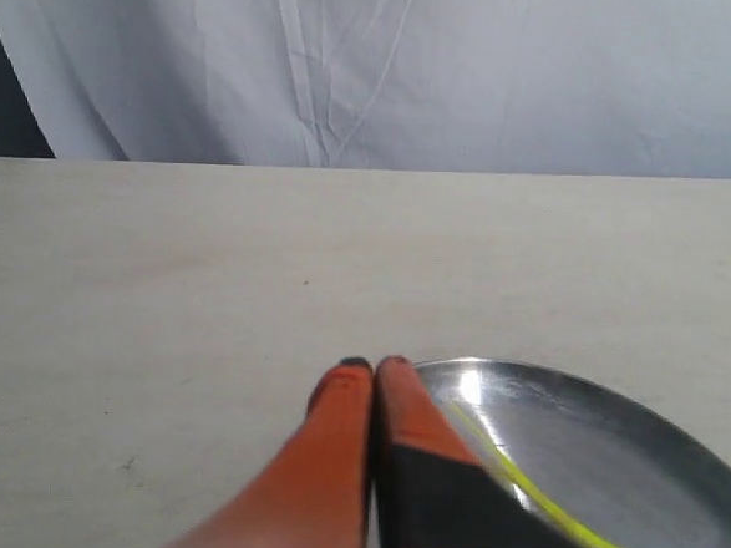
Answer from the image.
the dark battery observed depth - dark battery not found
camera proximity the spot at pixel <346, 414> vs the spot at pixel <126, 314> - the spot at pixel <346, 414>
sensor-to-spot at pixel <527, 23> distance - 77.8 centimetres
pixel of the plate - <620, 453>
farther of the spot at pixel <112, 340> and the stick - the spot at pixel <112, 340>
